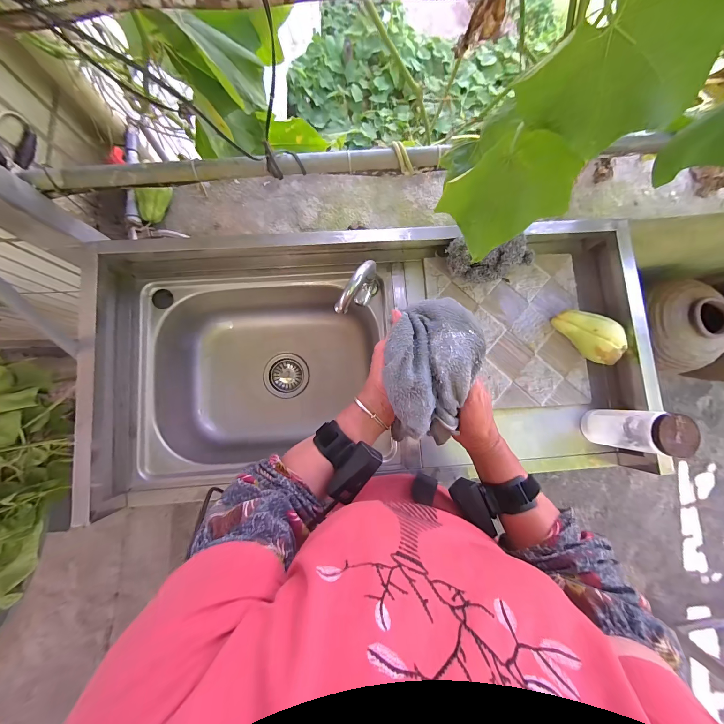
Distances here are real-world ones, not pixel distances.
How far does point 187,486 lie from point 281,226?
1.788 feet

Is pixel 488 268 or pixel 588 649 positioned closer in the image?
pixel 588 649

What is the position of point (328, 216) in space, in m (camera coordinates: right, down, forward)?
(-0.073, -0.312, 0.667)

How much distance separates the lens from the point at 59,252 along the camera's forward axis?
55.2 centimetres

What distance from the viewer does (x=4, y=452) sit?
2.052 feet

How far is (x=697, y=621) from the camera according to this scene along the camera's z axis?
1182 millimetres

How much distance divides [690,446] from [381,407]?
437 mm

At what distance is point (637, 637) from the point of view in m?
0.267

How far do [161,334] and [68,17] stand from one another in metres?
0.441

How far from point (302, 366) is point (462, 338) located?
0.489 m

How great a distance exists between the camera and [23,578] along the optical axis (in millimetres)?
671

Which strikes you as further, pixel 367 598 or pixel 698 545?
pixel 698 545

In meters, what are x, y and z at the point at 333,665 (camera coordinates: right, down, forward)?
(-0.016, 0.167, 0.170)

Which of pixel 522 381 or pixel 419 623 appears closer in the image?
pixel 419 623

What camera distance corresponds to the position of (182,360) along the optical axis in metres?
0.643

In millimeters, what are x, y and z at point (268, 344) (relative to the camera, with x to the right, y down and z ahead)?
(-223, -42, 742)

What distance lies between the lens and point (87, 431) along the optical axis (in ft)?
1.601

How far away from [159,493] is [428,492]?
1.586 ft

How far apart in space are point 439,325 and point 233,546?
0.301 metres

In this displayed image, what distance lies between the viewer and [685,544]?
3.933 ft

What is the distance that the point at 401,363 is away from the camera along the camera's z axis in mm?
354

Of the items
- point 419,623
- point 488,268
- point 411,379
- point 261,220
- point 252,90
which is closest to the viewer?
point 419,623

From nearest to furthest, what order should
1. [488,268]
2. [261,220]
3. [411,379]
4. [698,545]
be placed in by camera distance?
[411,379]
[488,268]
[261,220]
[698,545]
